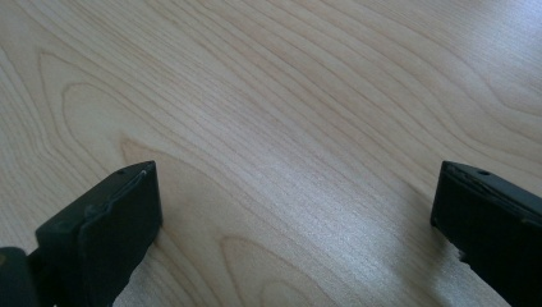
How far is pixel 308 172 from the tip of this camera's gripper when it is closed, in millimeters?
9

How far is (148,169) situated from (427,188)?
0.10m

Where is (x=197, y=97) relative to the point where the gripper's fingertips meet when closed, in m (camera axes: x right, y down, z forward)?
(-0.041, -0.031, 0.008)

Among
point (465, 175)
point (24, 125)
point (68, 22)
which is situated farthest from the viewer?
point (68, 22)

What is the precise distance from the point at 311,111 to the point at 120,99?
0.08m

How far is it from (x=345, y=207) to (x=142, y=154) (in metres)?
0.08

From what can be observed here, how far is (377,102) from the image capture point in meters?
0.12

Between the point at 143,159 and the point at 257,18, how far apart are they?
0.294 feet

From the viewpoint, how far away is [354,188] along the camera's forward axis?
0.10m

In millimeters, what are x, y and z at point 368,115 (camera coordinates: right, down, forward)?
(41, -16, 116)

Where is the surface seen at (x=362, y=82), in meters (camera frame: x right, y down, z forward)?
(0.041, -0.031, 0.124)

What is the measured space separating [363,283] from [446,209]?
0.04 meters

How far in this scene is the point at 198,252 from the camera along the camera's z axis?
93mm

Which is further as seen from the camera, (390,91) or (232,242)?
(390,91)

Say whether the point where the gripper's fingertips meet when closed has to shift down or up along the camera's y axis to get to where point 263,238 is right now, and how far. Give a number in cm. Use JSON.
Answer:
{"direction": "down", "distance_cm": 2.3}

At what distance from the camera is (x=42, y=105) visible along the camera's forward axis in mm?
119

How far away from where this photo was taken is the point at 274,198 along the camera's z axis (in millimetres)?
101

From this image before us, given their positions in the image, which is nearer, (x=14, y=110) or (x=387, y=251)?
(x=387, y=251)

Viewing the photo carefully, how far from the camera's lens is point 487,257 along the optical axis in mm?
67

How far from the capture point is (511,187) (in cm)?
6.6

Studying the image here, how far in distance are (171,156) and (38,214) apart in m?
0.05

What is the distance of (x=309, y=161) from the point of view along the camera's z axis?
4.23 inches

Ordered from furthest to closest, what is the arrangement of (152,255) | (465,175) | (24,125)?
(24,125)
(152,255)
(465,175)

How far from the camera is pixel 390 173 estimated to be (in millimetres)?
105

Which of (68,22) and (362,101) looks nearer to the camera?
(362,101)

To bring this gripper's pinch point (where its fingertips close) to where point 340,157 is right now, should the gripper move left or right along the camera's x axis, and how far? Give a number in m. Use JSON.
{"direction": "right", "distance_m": 0.018}

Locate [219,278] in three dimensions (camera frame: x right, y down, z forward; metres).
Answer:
(-0.017, 0.041, 0.090)
